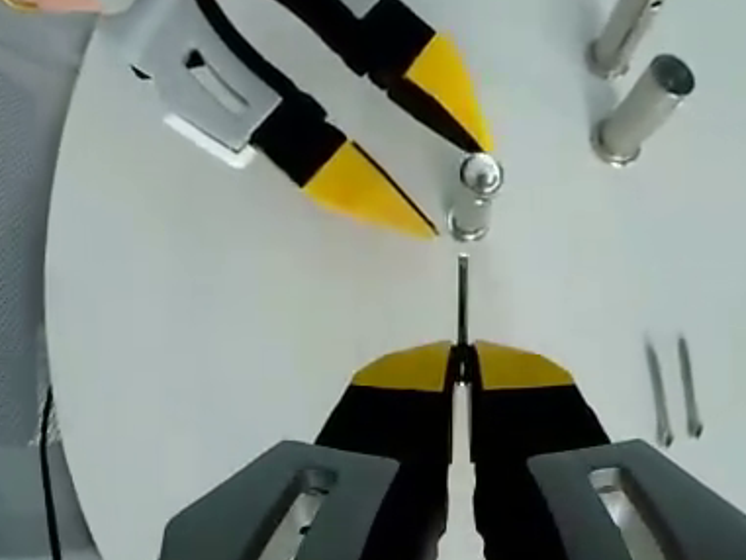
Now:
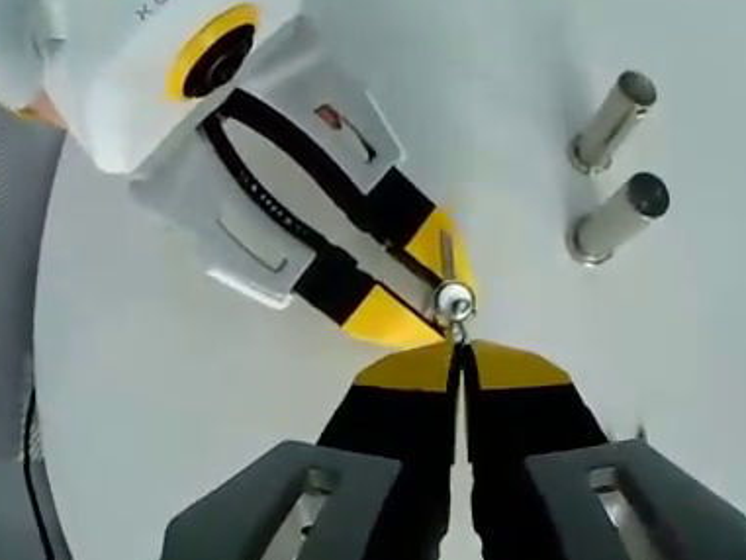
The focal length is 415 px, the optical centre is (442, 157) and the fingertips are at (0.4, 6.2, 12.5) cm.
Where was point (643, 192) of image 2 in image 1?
[667, 72]
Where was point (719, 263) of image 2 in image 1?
[744, 169]
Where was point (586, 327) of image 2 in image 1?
[616, 231]
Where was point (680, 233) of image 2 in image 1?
[703, 138]
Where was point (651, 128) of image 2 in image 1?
[666, 38]
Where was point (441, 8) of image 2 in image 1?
out of view
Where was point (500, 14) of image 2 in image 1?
out of view
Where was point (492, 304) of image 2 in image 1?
[517, 204]
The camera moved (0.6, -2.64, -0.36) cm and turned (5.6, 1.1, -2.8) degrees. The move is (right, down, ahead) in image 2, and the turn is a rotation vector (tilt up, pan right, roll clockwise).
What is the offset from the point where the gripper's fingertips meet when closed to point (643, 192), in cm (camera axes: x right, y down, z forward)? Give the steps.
In image 1: (667, 72)
Lens distortion: too large to triangulate
Depth by eye ≈ 14.2 cm
Right of the camera ≈ 7.5 cm
Down from the camera ≈ 1.3 cm
Offset = (right, down, depth) - fingertips = (7.5, 1.3, 14.2) - (0.4, 6.2, 12.5) = (7.1, -4.9, 1.7) cm
Between the fingers? no
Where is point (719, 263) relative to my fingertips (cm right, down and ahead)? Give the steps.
In image 1: (744, 169)
Lens distortion: too large to triangulate
Depth by eye ≈ 19.4 cm
Right of the camera ≈ 15.9 cm
Down from the camera ≈ 6.1 cm
Offset = (right, down, depth) - fingertips = (15.9, 6.1, 19.4) - (0.4, 6.2, 12.5) = (15.5, -0.1, 6.9) cm
Between the fingers? no
